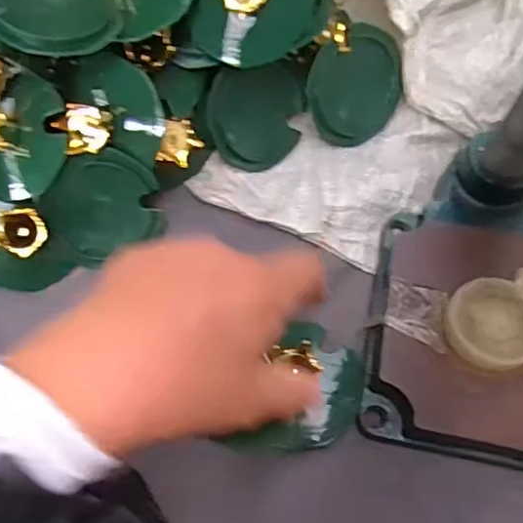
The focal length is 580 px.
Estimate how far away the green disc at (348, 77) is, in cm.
40.4
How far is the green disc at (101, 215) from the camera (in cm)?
36.3
